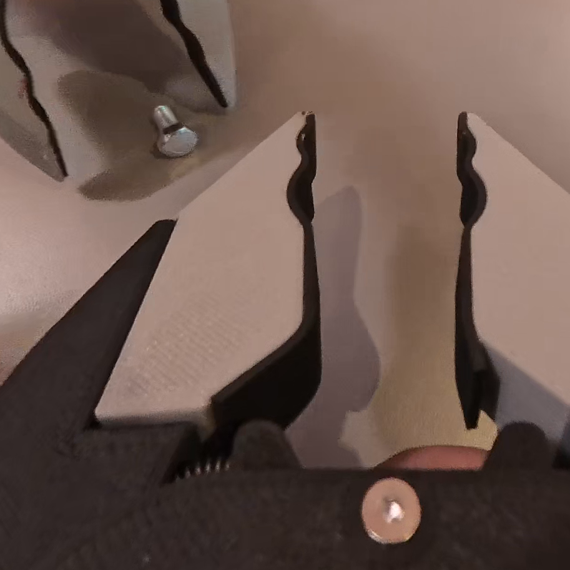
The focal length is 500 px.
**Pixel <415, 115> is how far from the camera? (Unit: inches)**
About 8.4 inches

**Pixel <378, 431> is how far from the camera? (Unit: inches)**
About 7.2 inches

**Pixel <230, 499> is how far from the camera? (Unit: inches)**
About 2.3 inches

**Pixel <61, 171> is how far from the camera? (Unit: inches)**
About 7.7 inches

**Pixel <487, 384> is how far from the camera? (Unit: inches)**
About 2.9 inches

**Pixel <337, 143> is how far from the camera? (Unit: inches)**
About 8.3 inches

